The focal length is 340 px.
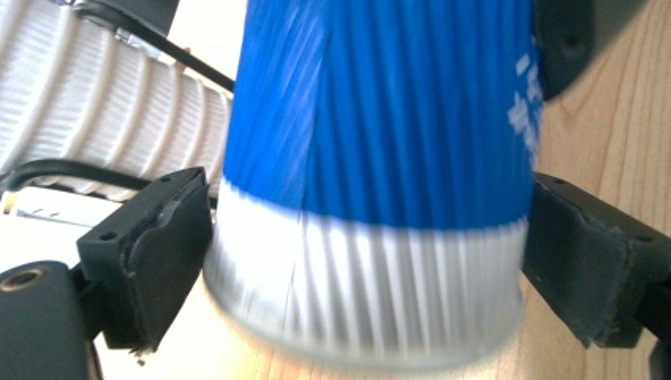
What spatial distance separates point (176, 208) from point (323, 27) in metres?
0.049

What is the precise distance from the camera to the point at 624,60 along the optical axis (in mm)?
124

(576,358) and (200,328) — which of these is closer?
(576,358)

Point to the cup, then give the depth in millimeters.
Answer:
[372, 176], 53 millimeters

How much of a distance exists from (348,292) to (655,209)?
11.0 cm

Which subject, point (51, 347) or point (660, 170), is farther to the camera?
point (660, 170)

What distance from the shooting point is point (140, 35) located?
0.505 ft

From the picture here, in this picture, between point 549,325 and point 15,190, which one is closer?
point 549,325

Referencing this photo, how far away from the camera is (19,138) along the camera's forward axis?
12.5cm

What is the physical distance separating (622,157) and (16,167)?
222 mm

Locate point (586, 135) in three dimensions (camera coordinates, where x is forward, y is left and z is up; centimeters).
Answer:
(12.6, -9.2, 2.0)

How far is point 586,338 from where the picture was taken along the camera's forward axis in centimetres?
6.8

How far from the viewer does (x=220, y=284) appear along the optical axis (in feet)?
0.232

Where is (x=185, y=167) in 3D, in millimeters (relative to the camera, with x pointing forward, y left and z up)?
(165, 72, 11)

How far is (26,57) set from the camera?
121 mm

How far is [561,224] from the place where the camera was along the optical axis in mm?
76

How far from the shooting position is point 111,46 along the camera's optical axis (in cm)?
14.5
